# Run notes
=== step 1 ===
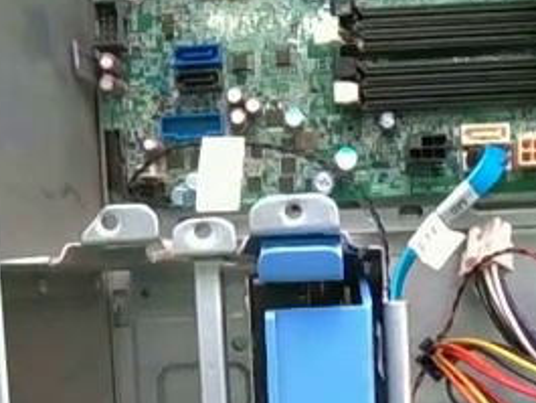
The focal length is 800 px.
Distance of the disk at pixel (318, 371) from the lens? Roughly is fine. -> 0.15 meters.
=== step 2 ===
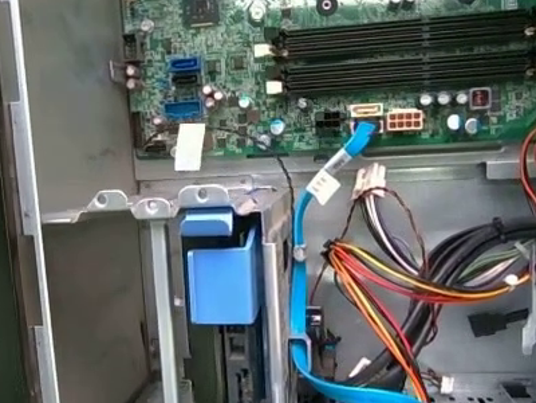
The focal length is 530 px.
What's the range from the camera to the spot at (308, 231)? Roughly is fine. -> 0.32 meters.
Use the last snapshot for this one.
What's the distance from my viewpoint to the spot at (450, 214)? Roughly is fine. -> 0.32 meters.
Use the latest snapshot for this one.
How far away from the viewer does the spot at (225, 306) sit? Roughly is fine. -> 0.18 meters.
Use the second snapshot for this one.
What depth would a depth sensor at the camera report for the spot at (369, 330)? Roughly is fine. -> 0.33 meters.
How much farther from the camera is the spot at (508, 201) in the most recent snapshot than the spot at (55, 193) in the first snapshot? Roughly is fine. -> 0.05 meters.
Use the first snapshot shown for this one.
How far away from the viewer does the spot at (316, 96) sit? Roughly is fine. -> 0.30 meters.
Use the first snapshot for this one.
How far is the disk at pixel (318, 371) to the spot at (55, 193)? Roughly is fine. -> 0.14 meters.
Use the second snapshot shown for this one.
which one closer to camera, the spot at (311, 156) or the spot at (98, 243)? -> The spot at (98, 243).
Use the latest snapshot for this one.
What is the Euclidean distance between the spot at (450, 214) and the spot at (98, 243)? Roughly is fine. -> 0.20 meters.
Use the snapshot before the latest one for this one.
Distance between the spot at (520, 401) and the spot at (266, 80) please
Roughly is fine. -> 0.15 meters.
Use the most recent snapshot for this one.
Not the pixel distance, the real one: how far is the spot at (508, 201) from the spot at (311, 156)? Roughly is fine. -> 0.12 meters.
